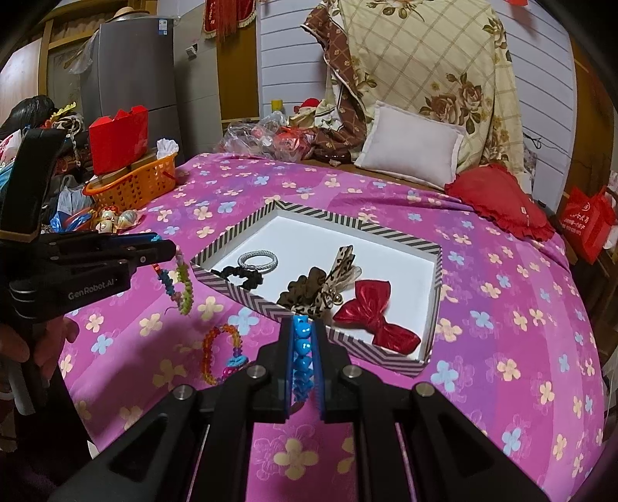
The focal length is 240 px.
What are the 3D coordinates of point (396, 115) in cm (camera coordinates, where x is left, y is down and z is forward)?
(-42.7, -64.8, 81.8)

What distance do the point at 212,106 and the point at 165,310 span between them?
1606 mm

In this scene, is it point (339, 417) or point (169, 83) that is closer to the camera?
point (339, 417)

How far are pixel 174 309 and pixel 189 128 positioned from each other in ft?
5.922

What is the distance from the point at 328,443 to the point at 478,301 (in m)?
0.299

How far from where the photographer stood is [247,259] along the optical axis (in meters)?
0.373

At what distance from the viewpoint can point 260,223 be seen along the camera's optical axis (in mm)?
438

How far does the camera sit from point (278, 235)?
42.4 cm

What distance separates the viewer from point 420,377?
212 mm

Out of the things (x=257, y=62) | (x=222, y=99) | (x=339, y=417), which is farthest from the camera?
(x=222, y=99)

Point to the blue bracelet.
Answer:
[302, 357]

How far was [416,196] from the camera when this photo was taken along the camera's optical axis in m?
0.517

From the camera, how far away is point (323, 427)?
18.1 centimetres

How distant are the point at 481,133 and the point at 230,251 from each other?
3.382 feet

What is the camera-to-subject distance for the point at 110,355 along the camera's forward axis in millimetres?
224

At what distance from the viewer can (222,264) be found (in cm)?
36.6

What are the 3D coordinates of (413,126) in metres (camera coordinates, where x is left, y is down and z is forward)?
(-0.485, -0.579, 0.781)

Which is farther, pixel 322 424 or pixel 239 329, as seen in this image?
pixel 239 329
